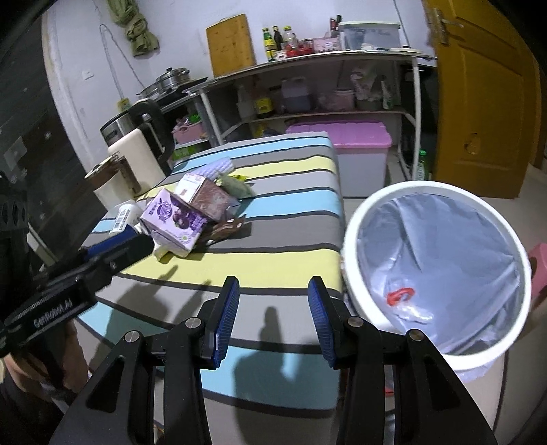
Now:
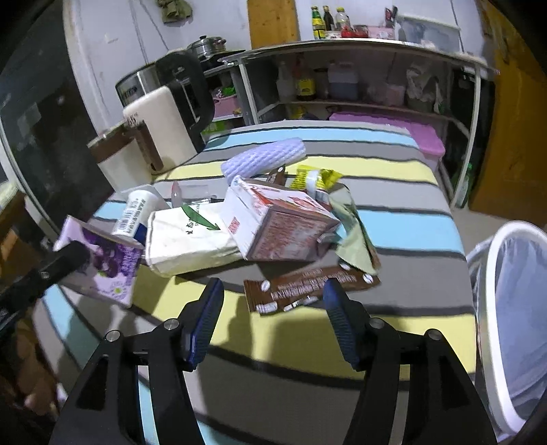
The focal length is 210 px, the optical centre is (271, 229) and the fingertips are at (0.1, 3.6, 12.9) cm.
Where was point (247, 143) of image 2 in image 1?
[199, 165]
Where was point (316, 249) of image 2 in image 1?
[225, 214]
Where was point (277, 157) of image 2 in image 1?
[212, 173]
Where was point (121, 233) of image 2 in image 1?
[116, 230]
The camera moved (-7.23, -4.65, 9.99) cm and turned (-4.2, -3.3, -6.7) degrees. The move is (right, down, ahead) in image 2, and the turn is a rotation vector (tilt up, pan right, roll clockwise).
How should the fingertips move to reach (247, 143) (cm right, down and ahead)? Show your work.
In image 1: (199, 165)
Lens distortion: too large to triangulate
Estimated depth ~ 32.0 cm
Right of the camera ~ -4.0 cm
Down from the camera ~ -14.0 cm
From the fingertips = (right, down, depth) - fingertips = (-4.0, -14.0, 32.0) - (0.1, 3.6, 12.9) = (-4.1, -17.6, 19.1) cm
Would closing now pinch that exact spot? no
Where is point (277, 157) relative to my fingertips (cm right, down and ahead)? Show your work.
In image 1: (212, 173)
Lens distortion: too large to triangulate
Estimated depth ~ 23.3 cm
Right of the camera ~ 0.6 cm
Down from the camera ~ -8.3 cm
From the fingertips = (right, down, depth) - fingertips = (0.6, -8.3, 23.3) - (0.1, 3.6, 12.9) = (0.5, -11.9, 10.4) cm
Would closing now pinch that exact spot? no
